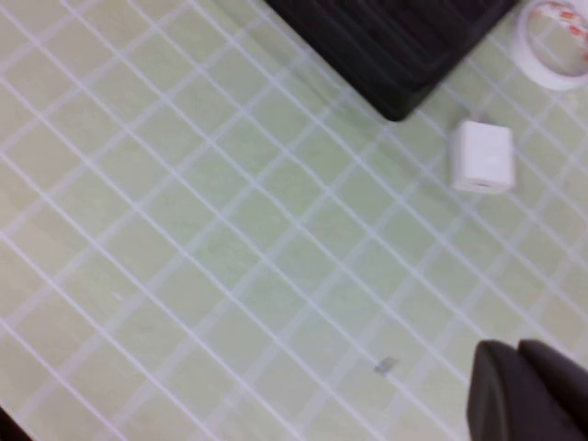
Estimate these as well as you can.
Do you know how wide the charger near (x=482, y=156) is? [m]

0.052

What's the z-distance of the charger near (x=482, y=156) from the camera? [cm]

47.5

